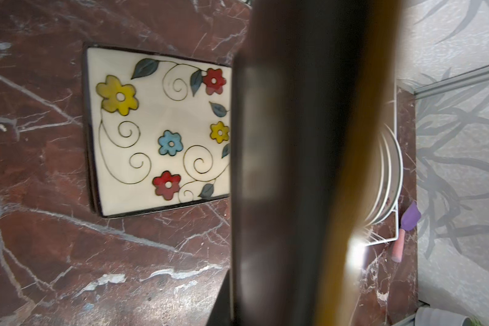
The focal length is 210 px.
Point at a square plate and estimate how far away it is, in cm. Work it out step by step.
Pixel: (157, 100)
Edge pixels: (157, 53), (157, 210)
Apparent span = 210 − 53 = 157 px
Actual span ≈ 21.4 cm
Distance from the camera = focal length × actual span / apparent span = 210 × 21.4 / 157 = 28.6 cm
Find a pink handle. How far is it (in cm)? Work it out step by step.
Pixel: (398, 244)
Edge pixels: (396, 262), (400, 228)
Apparent span = √((400 − 396)² + (262 − 228)²) = 34 px
Actual span ≈ 10.0 cm
Distance from the camera = focal length × actual span / apparent span = 210 × 10.0 / 34 = 61.8 cm
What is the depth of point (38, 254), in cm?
24.9
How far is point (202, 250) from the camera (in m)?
0.349
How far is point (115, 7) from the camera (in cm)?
30.5
